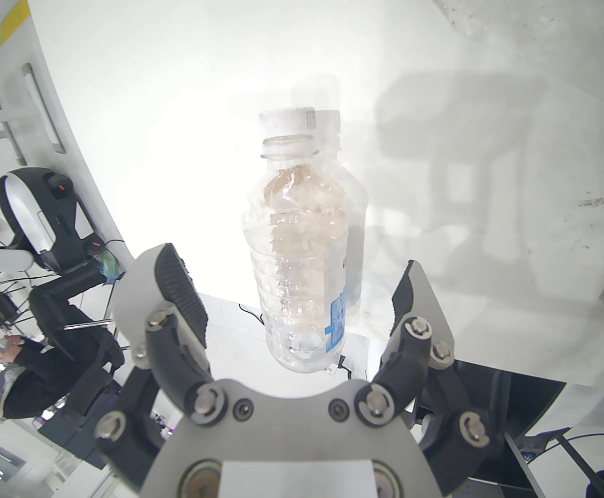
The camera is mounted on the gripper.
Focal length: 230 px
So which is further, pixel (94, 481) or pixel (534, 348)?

pixel (94, 481)

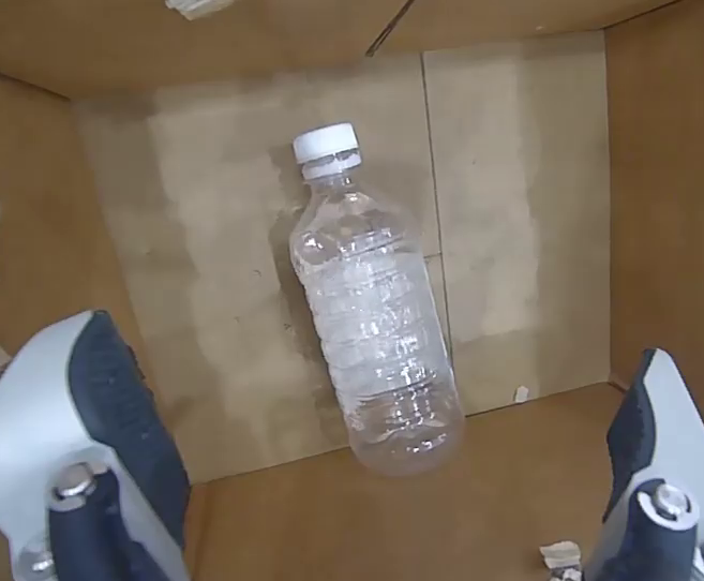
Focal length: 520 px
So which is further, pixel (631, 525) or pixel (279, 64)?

pixel (279, 64)

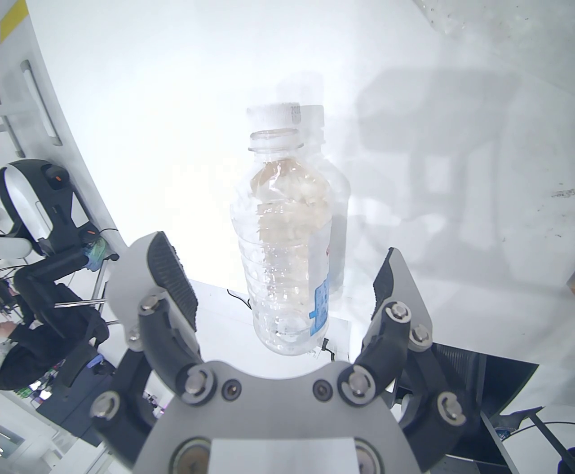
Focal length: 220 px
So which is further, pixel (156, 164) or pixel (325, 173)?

pixel (156, 164)

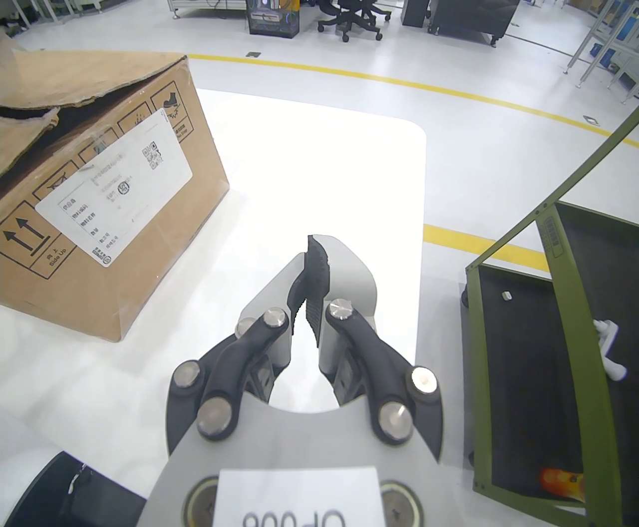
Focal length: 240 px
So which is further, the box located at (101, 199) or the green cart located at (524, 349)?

green cart

